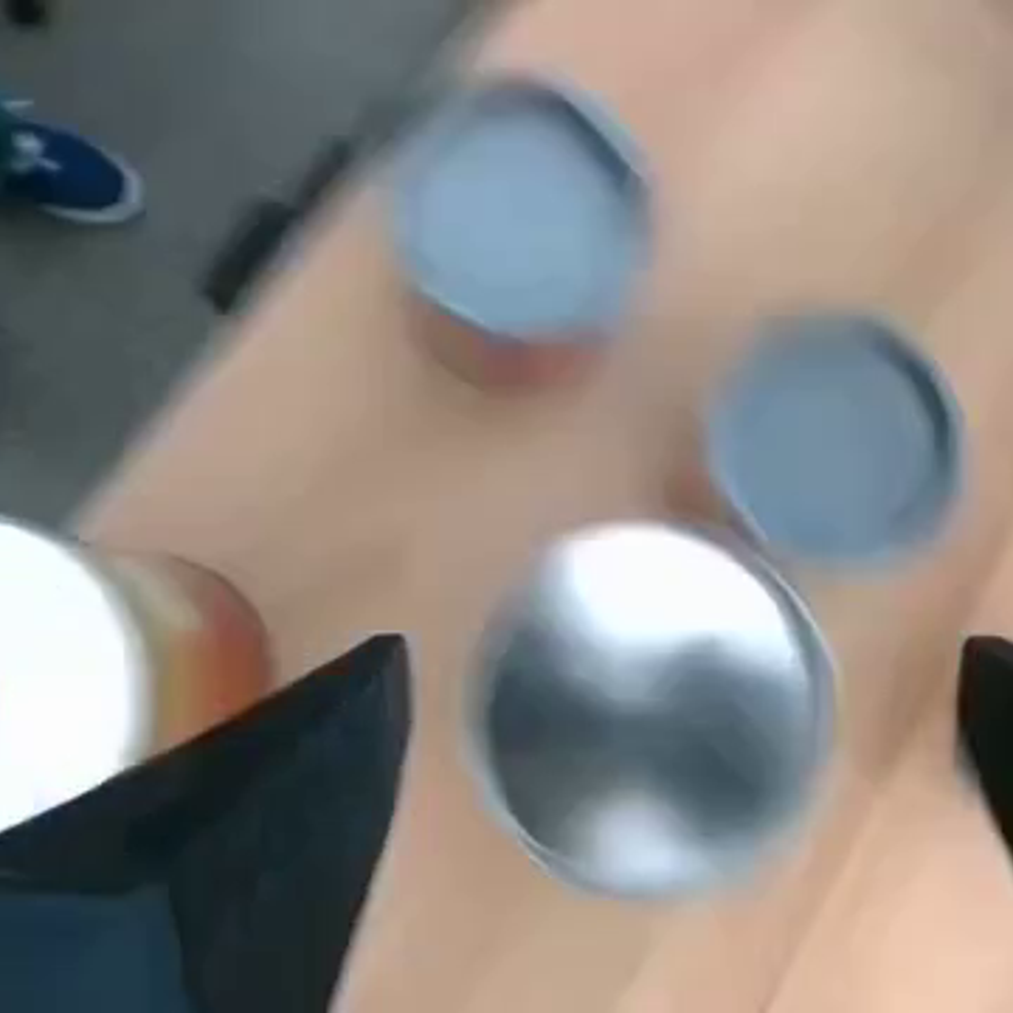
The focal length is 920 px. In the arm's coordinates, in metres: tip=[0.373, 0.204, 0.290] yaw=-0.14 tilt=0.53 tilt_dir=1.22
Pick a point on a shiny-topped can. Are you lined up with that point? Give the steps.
Shiny-topped can: at (651, 702)
Spot straight below the gripper: (625, 663)
Offset right in the picture ≈ 0.005 m
Offset up in the picture ≈ -0.007 m
Picture right, in the arm's axes = (cos(yaw), sin(yaw)) = (cos(-0.14), sin(-0.14)) = (0.990, -0.140)
Picture up, in the arm's axes = (-sin(yaw), cos(yaw)) = (0.140, 0.990)
Move = offset right × picture right + offset up × picture up = 0.005 × (0.990, -0.140) + (-0.007) × (0.140, 0.990) = (0.004, -0.008) m
Target = tip + move = (0.373, 0.204) + (0.004, -0.008) = (0.377, 0.196) m
Length of the move = √(0.004² + (-0.008)²) = 0.009 m
Lined up (within 0.02 m)? 0.009 < 0.02, so yes
